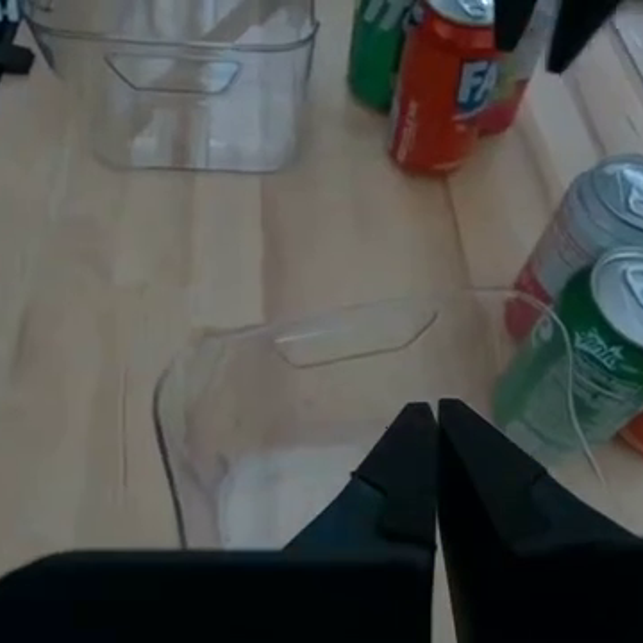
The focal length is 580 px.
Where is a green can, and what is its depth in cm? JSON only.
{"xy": [634, 311], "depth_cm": 23.4}
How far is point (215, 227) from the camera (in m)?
0.388
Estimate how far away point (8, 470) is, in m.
0.288
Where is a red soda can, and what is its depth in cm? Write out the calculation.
Pixel: (449, 72)
Edge pixels: (398, 75), (491, 94)
Span in pixels = √((491 − 398)² + (94 − 75)²) = 95 px
True span ≈ 6.3 cm
Distance = focal length × true span / span in pixels = 580 × 6.3 / 95 = 38.5 cm
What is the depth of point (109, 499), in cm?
28.7
